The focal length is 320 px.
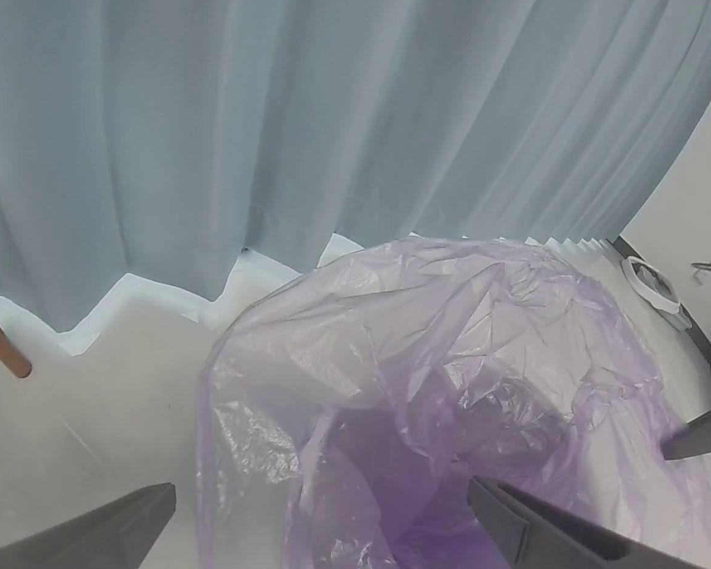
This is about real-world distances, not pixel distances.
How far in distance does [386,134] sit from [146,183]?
361 mm

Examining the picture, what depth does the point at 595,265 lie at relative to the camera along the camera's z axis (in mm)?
1217

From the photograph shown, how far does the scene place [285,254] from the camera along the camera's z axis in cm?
49.1

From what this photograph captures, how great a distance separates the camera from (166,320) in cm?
40.3

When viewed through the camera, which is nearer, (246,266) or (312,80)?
(312,80)

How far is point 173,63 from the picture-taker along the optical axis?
0.734 ft

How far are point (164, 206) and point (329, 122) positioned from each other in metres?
0.216

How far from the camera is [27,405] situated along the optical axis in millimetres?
240

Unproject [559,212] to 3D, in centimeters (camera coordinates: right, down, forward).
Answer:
(68.8, -25.4, 98.2)

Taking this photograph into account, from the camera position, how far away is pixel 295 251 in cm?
48.6

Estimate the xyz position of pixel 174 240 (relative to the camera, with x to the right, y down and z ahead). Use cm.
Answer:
(-21.5, -5.9, 34.6)

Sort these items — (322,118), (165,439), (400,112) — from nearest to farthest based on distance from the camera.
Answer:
(165,439) → (322,118) → (400,112)

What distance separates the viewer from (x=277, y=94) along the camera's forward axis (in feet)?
1.155

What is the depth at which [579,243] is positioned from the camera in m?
1.313

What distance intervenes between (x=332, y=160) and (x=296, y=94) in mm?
91

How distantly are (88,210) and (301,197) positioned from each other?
0.272m

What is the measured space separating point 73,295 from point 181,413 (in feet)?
0.678

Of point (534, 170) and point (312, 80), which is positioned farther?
point (534, 170)

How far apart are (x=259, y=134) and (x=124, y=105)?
0.561 feet

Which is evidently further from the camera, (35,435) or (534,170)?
(534,170)

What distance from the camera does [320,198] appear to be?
427 mm

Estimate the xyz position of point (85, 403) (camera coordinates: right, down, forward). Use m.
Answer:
(-0.322, 0.135, 0.279)

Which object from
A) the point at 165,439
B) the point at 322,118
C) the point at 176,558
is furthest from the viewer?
the point at 322,118
